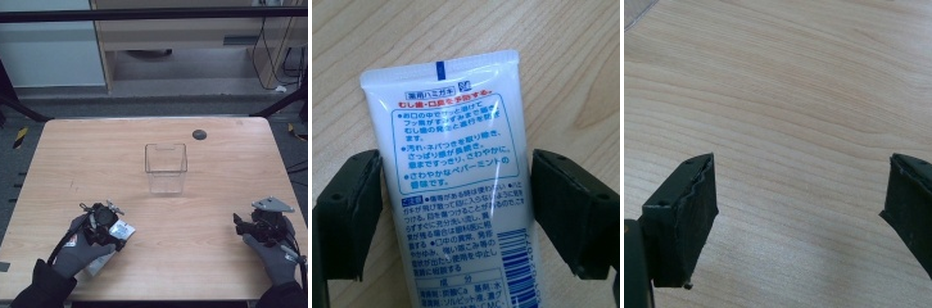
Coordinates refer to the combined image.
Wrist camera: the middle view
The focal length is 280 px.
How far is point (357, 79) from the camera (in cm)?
11.4
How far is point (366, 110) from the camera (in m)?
0.114
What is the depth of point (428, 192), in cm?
8.4
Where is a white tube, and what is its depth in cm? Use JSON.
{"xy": [455, 186], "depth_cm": 8.4}
